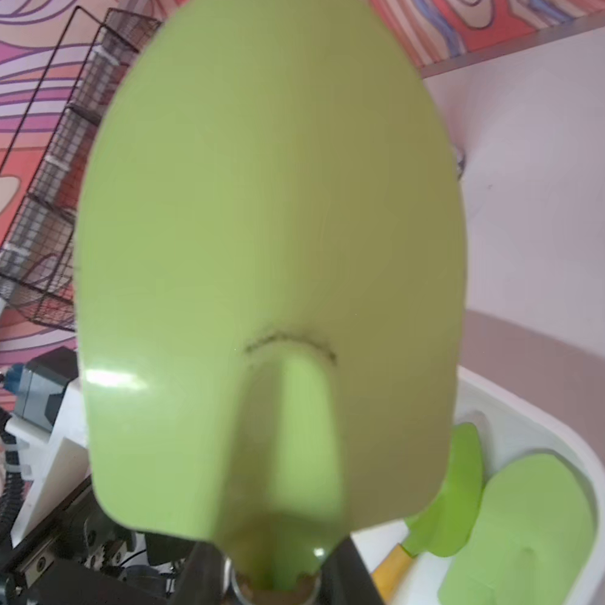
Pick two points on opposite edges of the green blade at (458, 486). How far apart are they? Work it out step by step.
Real span ≈ 9.1 cm
Opposite edges: (426, 550), (480, 445)
Span in pixels = √((480 - 426)² + (550 - 445)²) = 118 px
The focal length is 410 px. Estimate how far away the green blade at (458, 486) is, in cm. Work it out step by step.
Distance from the camera = focal length · real span / span in pixels = 410 · 9.1 / 118 = 31.6 cm
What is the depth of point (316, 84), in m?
0.06
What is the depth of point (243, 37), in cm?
6.4
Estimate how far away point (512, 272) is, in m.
0.37
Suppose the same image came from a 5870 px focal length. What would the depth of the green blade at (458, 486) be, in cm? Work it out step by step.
Distance from the camera = focal length · real span / span in pixels = 5870 · 9.1 / 118 = 452.7 cm
